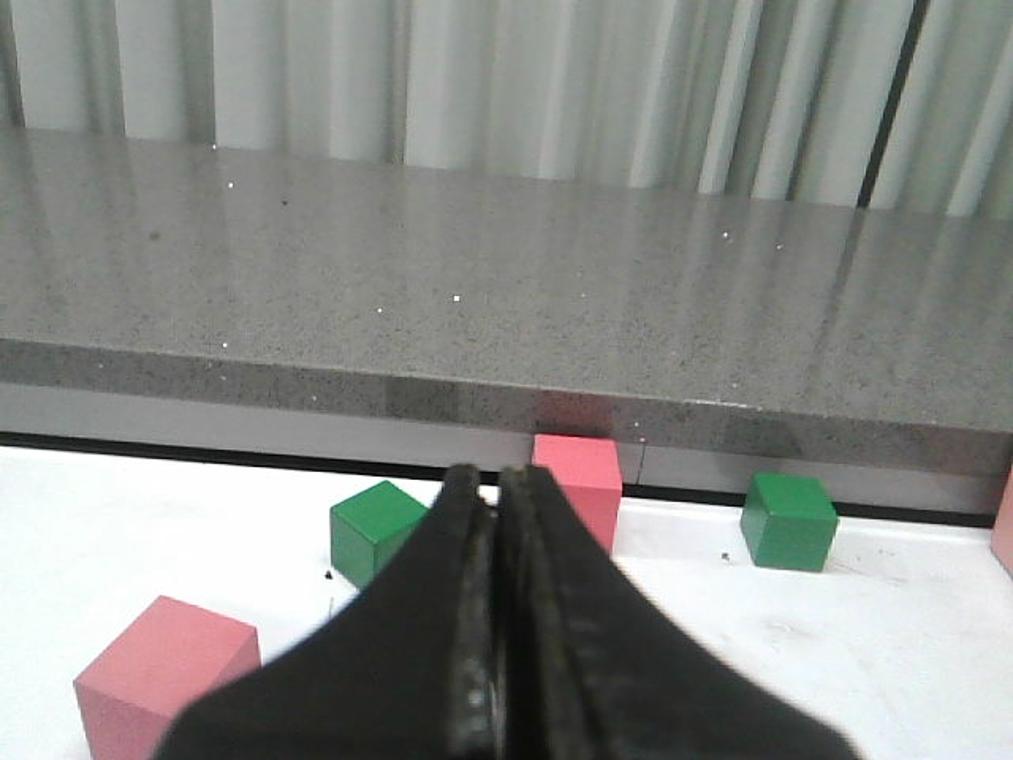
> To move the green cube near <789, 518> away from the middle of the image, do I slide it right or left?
right
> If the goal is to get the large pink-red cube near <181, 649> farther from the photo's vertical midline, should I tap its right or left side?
right
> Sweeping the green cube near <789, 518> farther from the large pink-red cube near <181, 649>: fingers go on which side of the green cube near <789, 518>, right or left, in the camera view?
left
